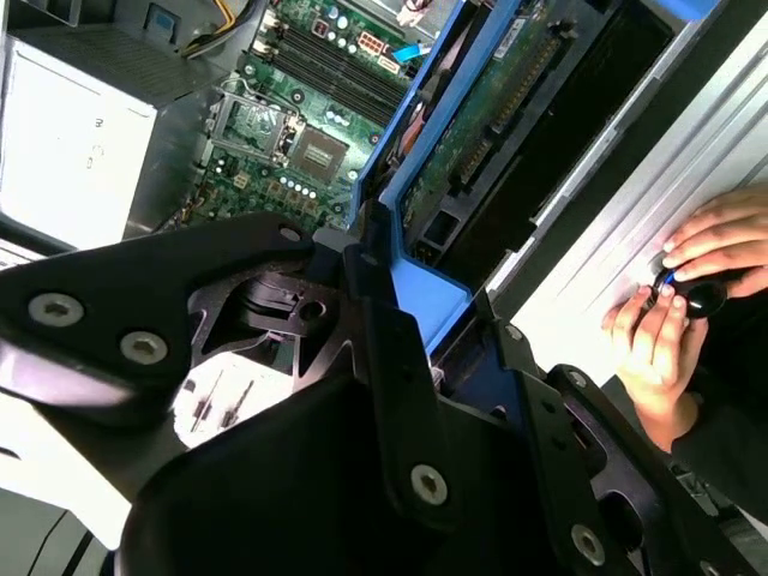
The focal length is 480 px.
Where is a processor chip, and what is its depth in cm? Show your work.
Location: (318, 155)
Endpoints: (298, 144), (338, 165)
Size in the image = √((338 - 298)² + (165 - 144)²) = 45 px
True size ≈ 4.0 cm
Depth = focal length · true size / size in the image = 480 · 4.0 / 45 = 42.7 cm
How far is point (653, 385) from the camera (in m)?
0.51
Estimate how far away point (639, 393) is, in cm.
54.8
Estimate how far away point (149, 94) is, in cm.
28.5
